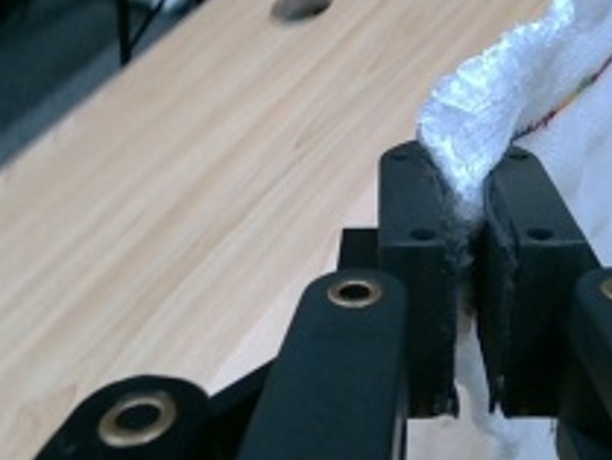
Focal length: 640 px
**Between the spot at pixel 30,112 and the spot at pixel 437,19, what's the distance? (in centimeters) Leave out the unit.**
153

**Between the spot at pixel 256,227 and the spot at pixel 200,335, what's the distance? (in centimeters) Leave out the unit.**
7

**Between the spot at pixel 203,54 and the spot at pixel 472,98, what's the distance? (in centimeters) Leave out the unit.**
40

